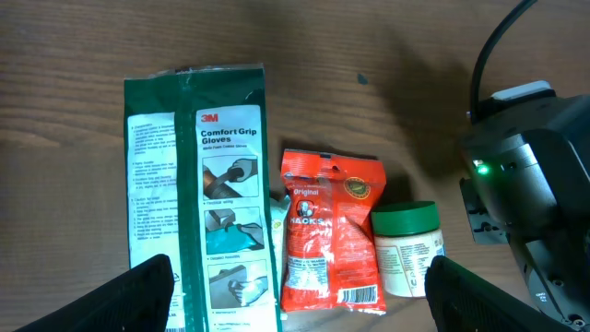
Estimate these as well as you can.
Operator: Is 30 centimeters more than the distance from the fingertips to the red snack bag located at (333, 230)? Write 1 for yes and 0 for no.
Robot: 1
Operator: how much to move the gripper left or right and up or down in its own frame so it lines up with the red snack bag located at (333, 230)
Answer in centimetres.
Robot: 3.5 centimeters to the right, then 11.3 centimeters down
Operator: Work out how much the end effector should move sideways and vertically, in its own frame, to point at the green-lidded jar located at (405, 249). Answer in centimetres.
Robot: 10.1 centimeters to the right, then 12.0 centimeters down
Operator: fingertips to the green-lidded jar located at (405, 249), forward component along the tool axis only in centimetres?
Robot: Approx. 14.6 centimeters
